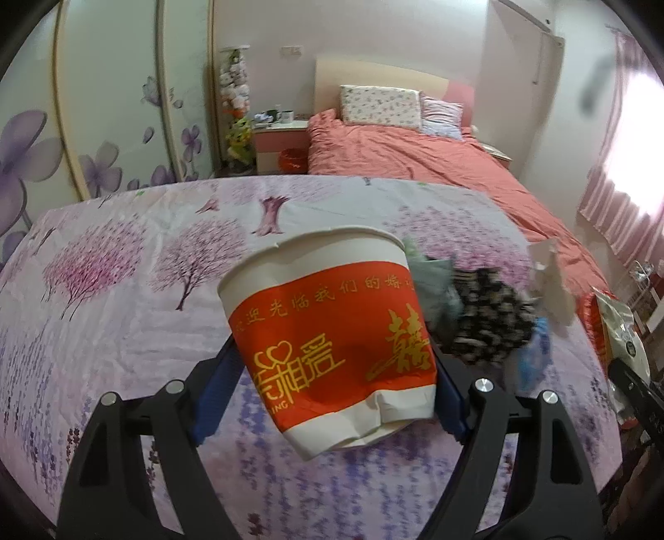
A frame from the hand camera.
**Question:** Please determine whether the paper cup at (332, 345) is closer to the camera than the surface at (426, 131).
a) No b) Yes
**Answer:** b) Yes

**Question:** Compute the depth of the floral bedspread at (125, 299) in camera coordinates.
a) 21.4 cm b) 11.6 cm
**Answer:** a) 21.4 cm

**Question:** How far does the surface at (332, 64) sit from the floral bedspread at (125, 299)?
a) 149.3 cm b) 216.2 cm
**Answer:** b) 216.2 cm

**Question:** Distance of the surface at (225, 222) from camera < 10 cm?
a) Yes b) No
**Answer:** b) No

